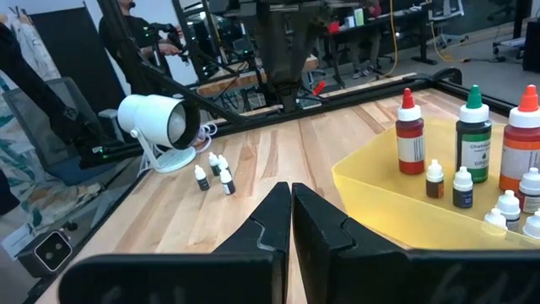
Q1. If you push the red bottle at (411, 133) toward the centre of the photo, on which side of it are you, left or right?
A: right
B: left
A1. A

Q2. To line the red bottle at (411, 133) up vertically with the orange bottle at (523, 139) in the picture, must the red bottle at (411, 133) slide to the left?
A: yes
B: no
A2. B

